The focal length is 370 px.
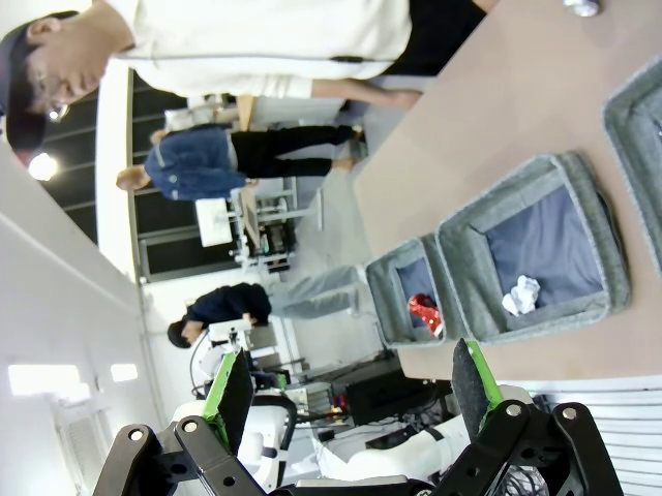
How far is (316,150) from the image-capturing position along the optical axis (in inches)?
122.46

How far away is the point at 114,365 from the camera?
3.62 metres

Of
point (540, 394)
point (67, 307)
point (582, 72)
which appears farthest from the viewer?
point (67, 307)

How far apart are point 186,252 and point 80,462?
4715 mm

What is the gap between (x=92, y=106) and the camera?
5.85 m

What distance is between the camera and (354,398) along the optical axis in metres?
1.93

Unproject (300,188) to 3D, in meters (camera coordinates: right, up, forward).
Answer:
(-0.354, 0.873, 4.719)

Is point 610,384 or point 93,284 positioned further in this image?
point 93,284

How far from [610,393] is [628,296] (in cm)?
30.9

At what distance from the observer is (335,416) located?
190.6 cm

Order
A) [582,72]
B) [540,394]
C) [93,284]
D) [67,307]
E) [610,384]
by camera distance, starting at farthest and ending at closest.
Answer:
[93,284] → [67,307] → [540,394] → [610,384] → [582,72]

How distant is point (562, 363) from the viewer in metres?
0.51

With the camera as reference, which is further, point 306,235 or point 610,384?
point 306,235

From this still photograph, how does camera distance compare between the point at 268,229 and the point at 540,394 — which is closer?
the point at 540,394

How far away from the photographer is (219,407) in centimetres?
10.9

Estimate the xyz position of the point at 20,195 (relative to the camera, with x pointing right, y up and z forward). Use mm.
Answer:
(-2173, 439, 2014)

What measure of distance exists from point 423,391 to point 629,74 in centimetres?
200.9

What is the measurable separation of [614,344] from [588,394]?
0.27 metres

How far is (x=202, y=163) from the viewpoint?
254.0 cm

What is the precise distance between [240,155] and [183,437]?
277.6 centimetres

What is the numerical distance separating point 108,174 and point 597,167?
24.276 ft

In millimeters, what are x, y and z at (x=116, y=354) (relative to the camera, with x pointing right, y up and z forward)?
(-2444, -1116, 3814)

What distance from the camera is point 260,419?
0.76m
